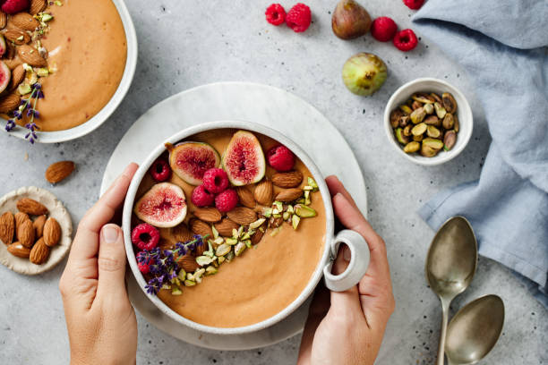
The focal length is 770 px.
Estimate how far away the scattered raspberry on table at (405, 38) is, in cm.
67.2
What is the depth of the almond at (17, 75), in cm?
63.1
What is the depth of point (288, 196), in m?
0.587
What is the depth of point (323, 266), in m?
0.582
